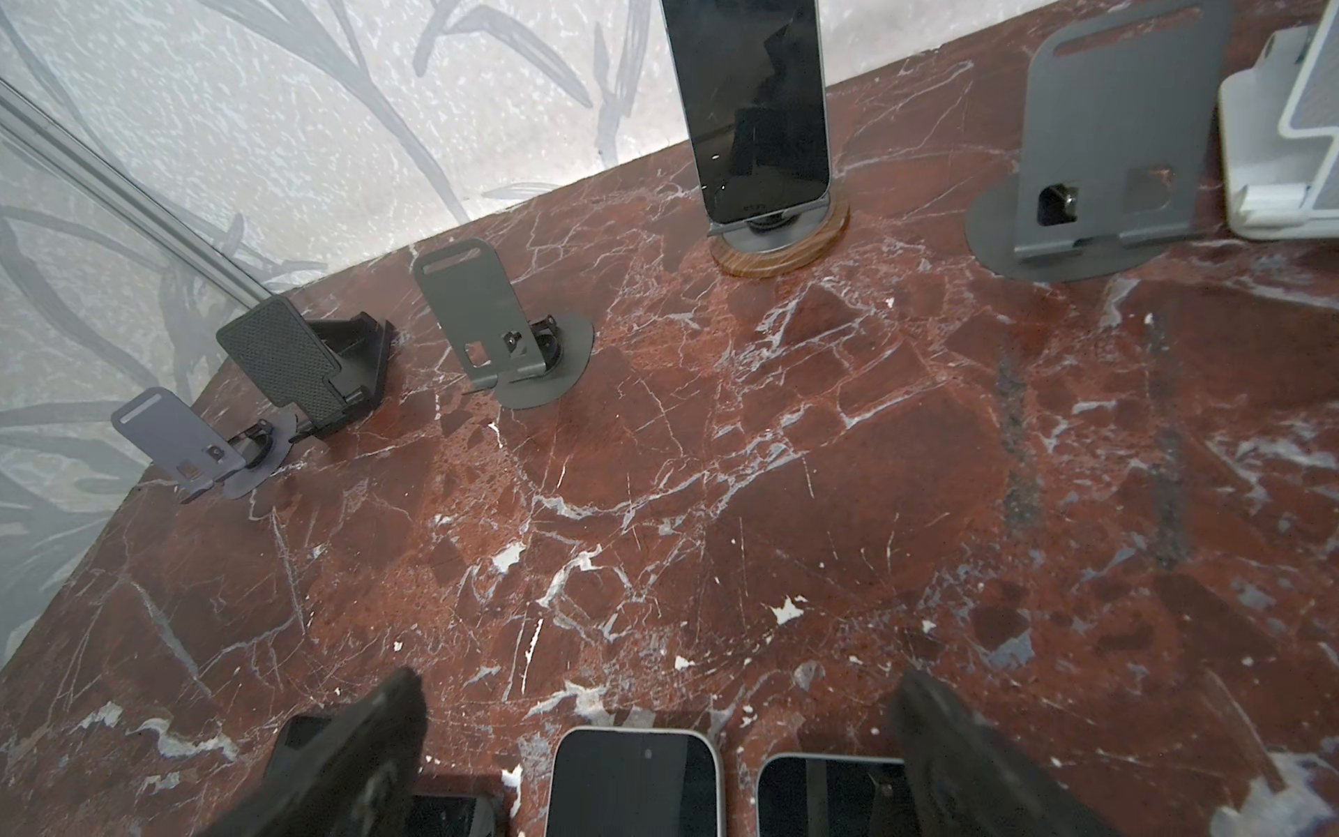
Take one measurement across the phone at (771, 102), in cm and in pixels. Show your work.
Actual size ≈ 7.1 cm
Edge pixels: (685, 114), (824, 95)
Size in pixels = sqrt((824 - 685)^2 + (114 - 95)^2) = 140 px
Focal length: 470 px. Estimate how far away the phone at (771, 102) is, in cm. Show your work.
Distance = focal length * actual size / size in pixels = 470 * 7.1 / 140 = 23.8 cm
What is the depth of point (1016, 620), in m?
0.17
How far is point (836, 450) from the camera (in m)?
0.23
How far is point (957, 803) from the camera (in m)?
0.08
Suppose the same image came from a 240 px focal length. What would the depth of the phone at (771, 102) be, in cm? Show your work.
Distance = focal length * actual size / size in pixels = 240 * 7.1 / 140 = 12.2 cm
